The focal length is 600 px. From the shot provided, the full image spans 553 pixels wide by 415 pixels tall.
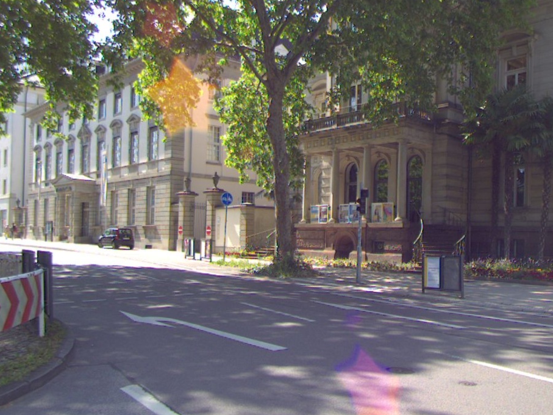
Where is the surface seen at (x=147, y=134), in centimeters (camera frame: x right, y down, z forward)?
(-994, -539, 4712)

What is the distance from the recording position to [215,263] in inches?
1014

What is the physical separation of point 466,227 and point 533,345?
2148cm

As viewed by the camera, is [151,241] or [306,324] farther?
[151,241]

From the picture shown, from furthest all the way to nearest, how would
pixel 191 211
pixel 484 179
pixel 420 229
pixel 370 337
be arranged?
pixel 191 211
pixel 484 179
pixel 420 229
pixel 370 337

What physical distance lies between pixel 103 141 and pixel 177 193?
1407 centimetres

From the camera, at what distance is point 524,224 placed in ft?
86.2

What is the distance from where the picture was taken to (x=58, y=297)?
1312 centimetres

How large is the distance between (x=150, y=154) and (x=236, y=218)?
12667 millimetres

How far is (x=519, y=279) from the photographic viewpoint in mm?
19780

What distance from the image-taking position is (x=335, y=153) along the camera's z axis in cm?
3038

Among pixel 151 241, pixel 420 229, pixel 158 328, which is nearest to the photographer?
pixel 158 328

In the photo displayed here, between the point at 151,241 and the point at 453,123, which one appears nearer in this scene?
the point at 453,123

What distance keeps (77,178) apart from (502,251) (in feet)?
133

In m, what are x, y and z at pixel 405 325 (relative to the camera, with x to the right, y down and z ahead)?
(2.07, 1.82, 9.49)

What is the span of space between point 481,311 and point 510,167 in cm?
1725

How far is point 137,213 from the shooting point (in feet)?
156

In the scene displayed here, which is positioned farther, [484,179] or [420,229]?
[484,179]

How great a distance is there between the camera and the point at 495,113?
26246 millimetres

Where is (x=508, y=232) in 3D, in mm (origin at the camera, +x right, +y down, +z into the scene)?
(10604, 1097, 27097)

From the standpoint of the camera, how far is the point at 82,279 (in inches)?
668

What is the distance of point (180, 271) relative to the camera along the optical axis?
20259 mm

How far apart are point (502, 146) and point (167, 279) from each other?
14691mm
